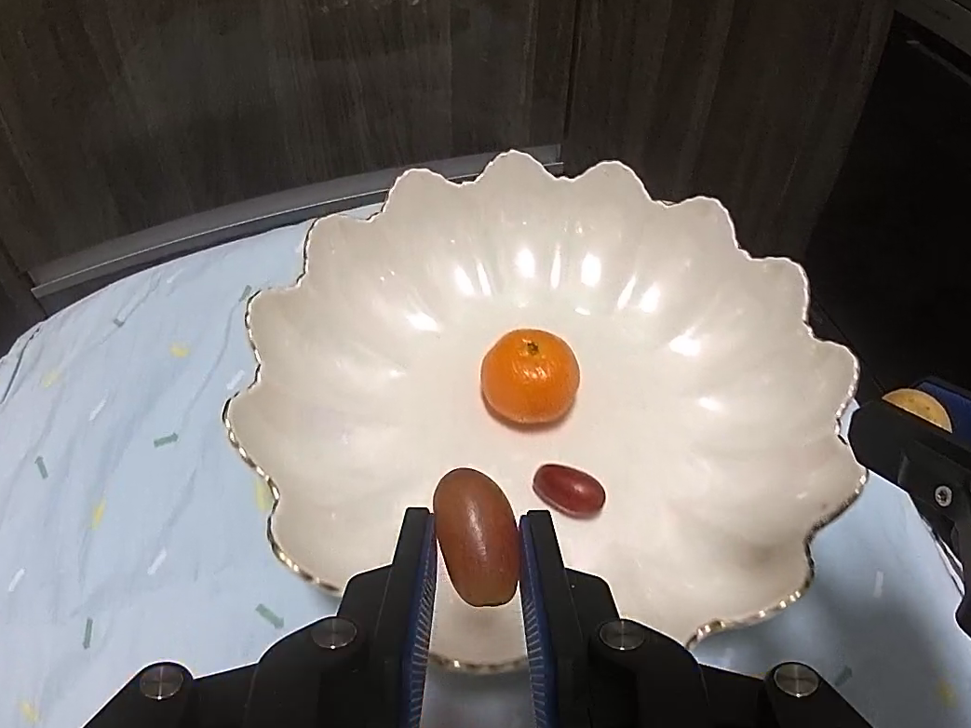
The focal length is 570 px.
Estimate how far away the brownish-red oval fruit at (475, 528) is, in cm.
12.5
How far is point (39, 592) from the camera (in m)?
0.218
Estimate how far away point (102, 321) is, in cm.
33.2
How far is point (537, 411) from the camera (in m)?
0.266
